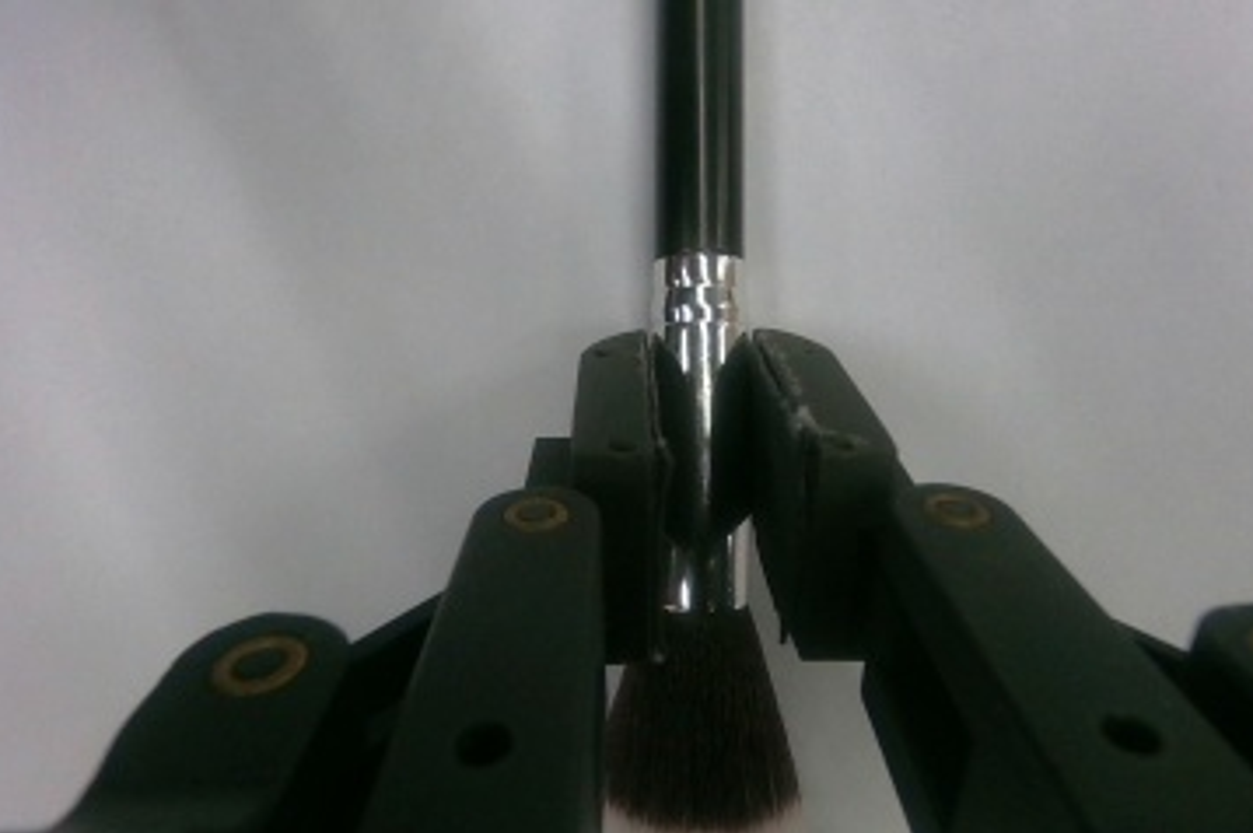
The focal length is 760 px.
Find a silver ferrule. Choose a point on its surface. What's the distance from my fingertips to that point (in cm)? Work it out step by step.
Where the fingertips would meet: at (706, 464), depth ~ 11.2 cm
Silver ferrule: at (694, 306), depth ~ 9.1 cm
Forward = object depth - fingertip depth = 9.1 - 11.2 = -2.1 cm
Right of the fingertips ~ -0.3 cm
Down from the fingertips ~ -2.0 cm
Total distance = sqrt(forward**2 + right**2 + down**2) = sqrt((-2.1)**2 + (-0.3)**2 + (-2.0)**2) = 2.9 cm
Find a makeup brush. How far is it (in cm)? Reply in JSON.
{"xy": [701, 775], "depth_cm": 8.3}
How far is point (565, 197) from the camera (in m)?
0.110
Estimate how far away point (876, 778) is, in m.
0.109
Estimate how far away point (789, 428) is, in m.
0.078
